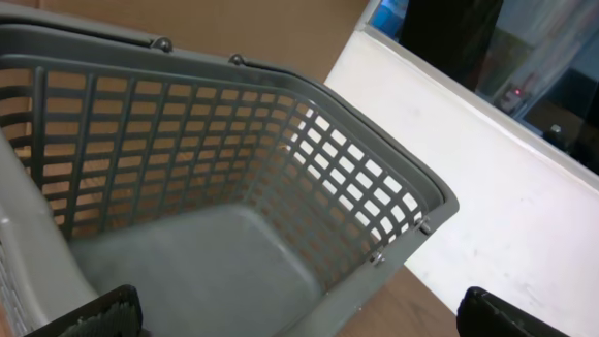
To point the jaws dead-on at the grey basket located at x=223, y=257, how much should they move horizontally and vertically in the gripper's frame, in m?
Left 0.107 m and down 0.234 m

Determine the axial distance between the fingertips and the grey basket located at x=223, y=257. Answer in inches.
12.6 in

